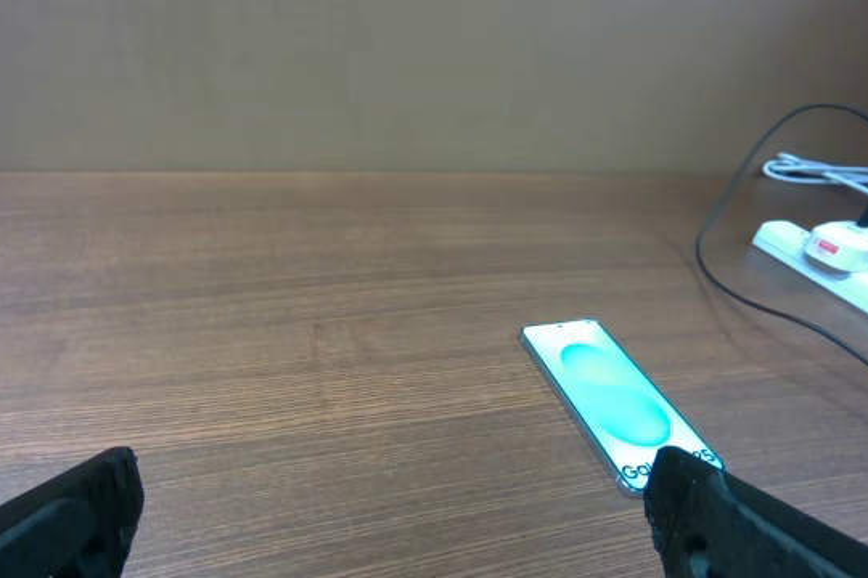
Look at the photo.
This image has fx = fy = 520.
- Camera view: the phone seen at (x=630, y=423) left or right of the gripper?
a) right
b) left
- a
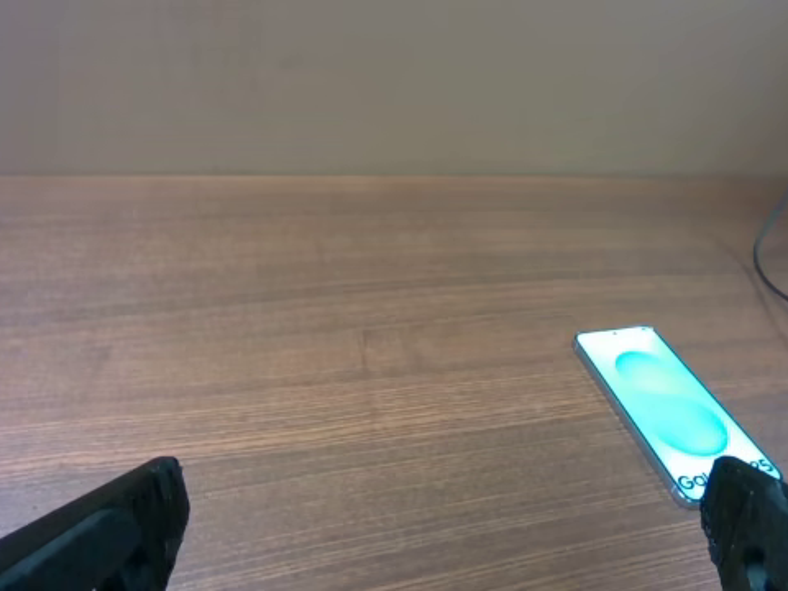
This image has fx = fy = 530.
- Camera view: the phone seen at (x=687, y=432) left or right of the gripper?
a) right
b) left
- a
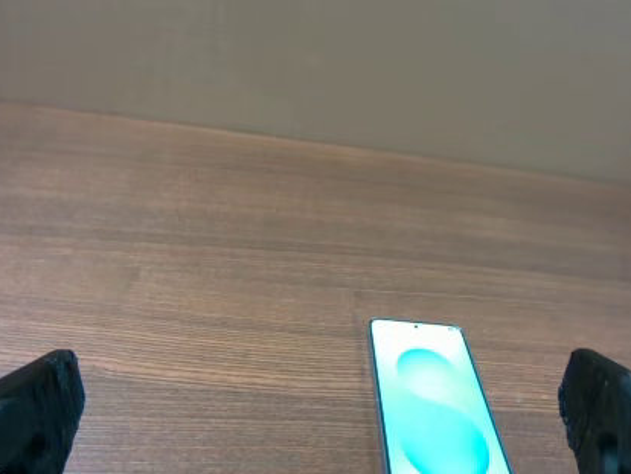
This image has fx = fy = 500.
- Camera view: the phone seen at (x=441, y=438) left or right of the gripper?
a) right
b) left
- a
